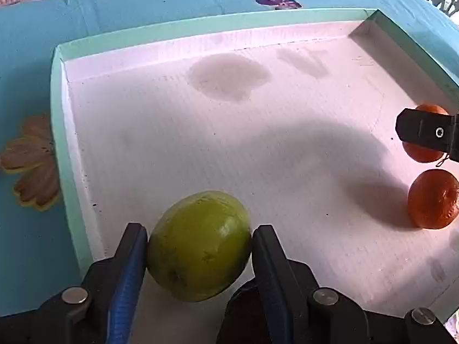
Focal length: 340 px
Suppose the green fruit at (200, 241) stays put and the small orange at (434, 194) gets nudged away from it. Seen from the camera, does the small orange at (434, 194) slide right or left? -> right
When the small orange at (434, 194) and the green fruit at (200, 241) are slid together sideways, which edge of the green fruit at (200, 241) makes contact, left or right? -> right
